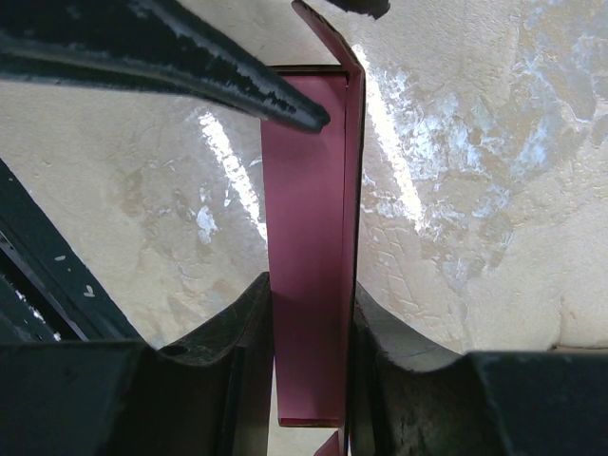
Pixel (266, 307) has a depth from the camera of 11 cm.
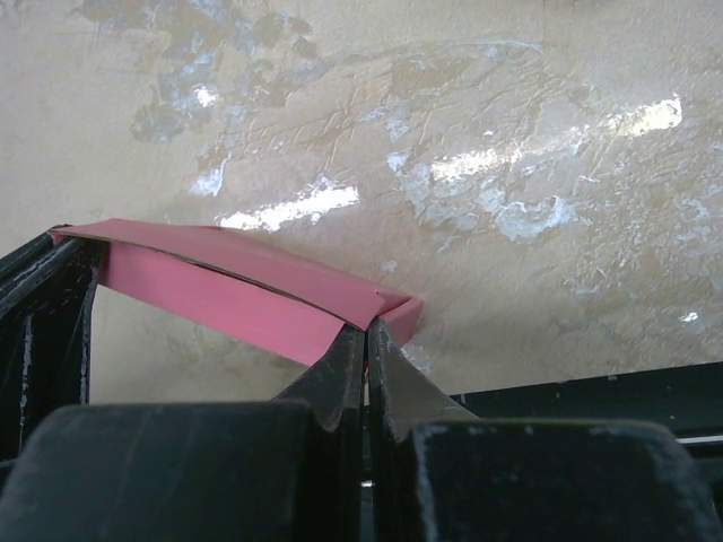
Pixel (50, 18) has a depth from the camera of 28 cm.
